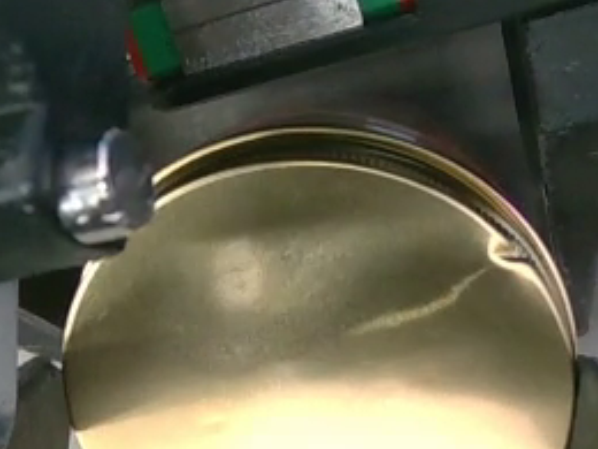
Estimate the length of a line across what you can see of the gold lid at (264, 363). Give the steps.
True span ≈ 7.9 cm
Endpoints: (65, 363), (571, 363)
Span in pixels = 571 - 65 = 506 px
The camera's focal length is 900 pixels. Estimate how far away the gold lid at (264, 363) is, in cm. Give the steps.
Depth = focal length * true span / span in pixels = 900 * 7.9 / 506 = 14.1 cm
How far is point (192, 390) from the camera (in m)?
0.143
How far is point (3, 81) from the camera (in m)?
0.040
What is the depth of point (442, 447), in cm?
14.4
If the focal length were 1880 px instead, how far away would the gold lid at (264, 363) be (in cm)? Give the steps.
Depth = focal length * true span / span in pixels = 1880 * 7.9 / 506 = 29.4 cm
